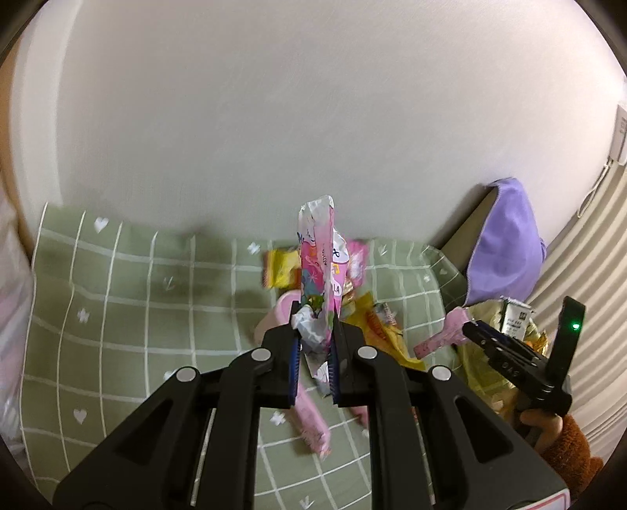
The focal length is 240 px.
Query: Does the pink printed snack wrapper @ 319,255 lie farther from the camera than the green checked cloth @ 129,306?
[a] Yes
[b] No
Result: b
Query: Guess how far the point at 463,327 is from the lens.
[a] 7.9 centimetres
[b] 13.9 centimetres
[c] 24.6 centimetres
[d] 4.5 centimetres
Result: c
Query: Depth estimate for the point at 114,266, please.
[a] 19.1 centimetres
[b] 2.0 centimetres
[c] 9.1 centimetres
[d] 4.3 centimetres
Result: a
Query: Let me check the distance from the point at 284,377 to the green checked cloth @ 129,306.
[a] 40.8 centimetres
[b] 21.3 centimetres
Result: b
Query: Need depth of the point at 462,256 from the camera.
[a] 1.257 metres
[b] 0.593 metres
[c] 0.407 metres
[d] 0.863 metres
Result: c
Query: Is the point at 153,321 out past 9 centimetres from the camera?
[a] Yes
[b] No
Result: a
